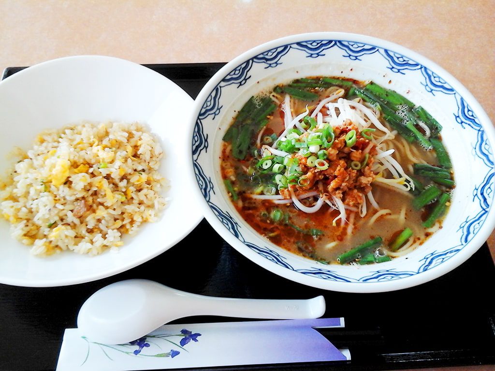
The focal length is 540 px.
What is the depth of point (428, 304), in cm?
38.5
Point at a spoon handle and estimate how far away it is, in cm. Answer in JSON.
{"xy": [258, 307], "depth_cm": 36.6}
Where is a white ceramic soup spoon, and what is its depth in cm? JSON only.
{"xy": [170, 305], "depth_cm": 36.2}
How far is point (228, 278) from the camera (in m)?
0.39
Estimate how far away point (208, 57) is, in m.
0.53
